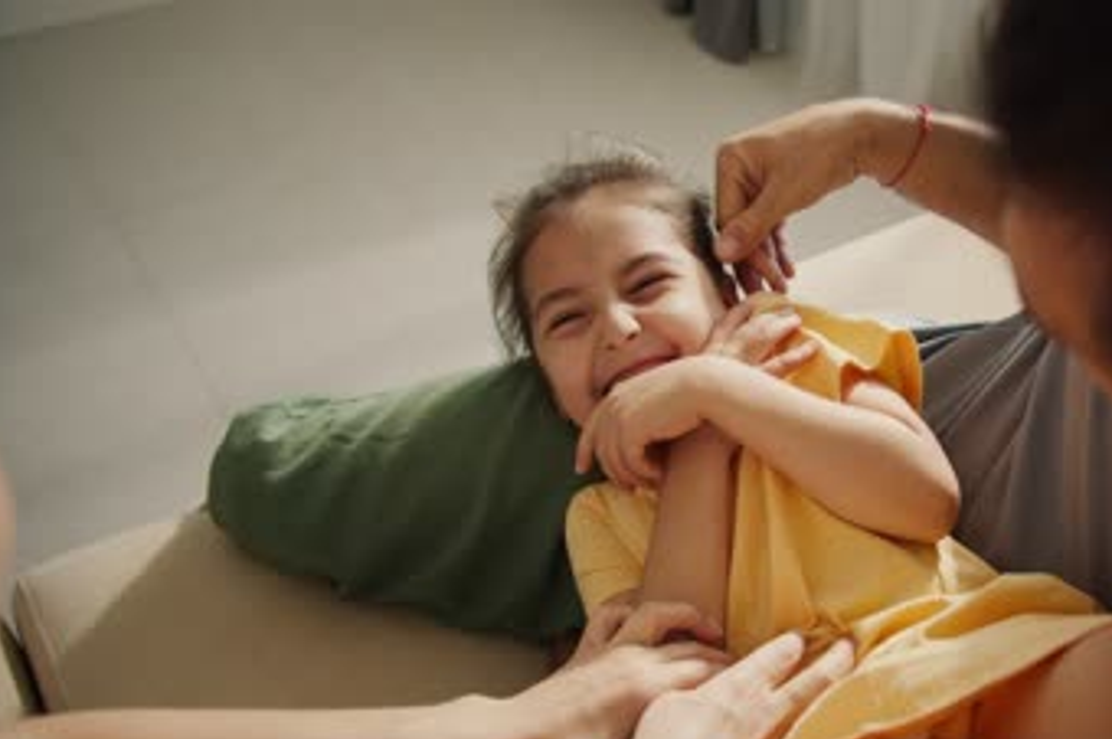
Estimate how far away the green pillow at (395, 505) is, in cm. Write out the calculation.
Edges: (208, 478), (587, 481)
Real span ≈ 38.0 cm
Span in pixels = sqrt((587 - 208)^2 + (481 - 478)^2) = 379 px
Focal length ≈ 1230 px
Distance = focal length * real span / span in pixels = 1230 * 38.0 / 379 = 123.3 cm
